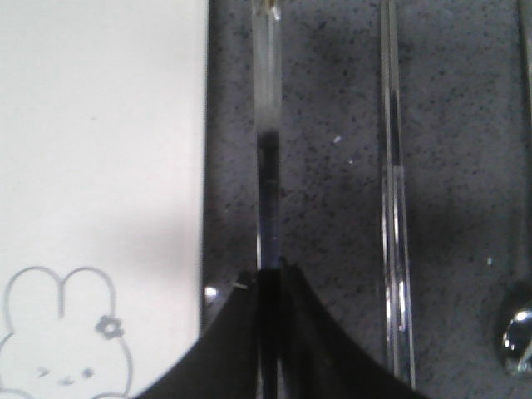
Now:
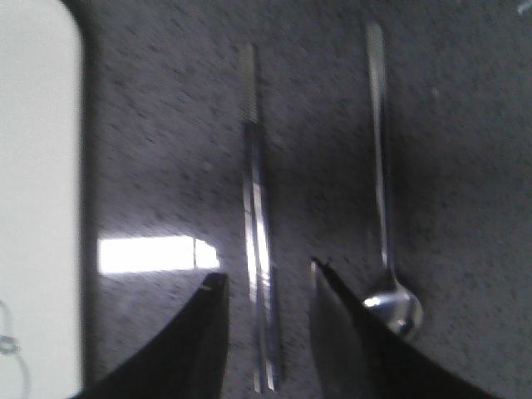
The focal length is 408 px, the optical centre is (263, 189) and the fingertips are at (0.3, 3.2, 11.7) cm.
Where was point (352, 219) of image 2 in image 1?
[497, 216]
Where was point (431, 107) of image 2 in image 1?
out of view
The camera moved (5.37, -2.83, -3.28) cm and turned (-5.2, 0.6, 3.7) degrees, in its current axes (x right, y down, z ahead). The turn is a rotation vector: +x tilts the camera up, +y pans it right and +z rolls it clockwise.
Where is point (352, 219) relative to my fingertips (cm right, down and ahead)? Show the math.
Match in image 1: (497, 216)
Lens distortion: small
With the camera's turn undone = (497, 216) rotated by (5.2, -0.6, -3.7) degrees = (491, 164)
Disparity in x = 491 - 352 = 139 px
Pixels from centre = 491 - 263 = 228 px
Depth = (focal length * move right - pixels from centre * move ahead) / disparity = (408 * 5.37 - 228 * (-3.28)) / 139 = (2190.96 - (-747.84)) / 139 = 2938.8 / 139 = 21.1 cm
Right of the camera = (x - centre x) * depth / focal length = (352 - 263) * 21.1 / 408 = 4.6 cm
Down from the camera = (y - centre y) * depth / focal length = (219 - 189) * 21.1 / 408 = 1.6 cm
From the fingertips = (right, down, depth) - fingertips = (4.6, 1.6, 21.1) - (0.3, 3.2, 11.7) = (4.3, -1.6, 9.4) cm
Between the fingers? no
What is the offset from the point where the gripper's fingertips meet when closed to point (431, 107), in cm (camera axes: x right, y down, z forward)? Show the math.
Match in image 1: out of view, so can't triangulate
Estimated depth: about 21.3 cm
Right of the camera = (x - centre x) * depth / focal length = (431 - 263) * 21.3 / 408 = 8.8 cm
Down from the camera = (y - centre y) * depth / focal length = (107 - 189) * 21.3 / 408 = -4.3 cm
From the fingertips = (right, down, depth) - fingertips = (8.8, -4.3, 21.3) - (0.3, 3.2, 11.7) = (8.5, -7.5, 9.6) cm
Between the fingers? no
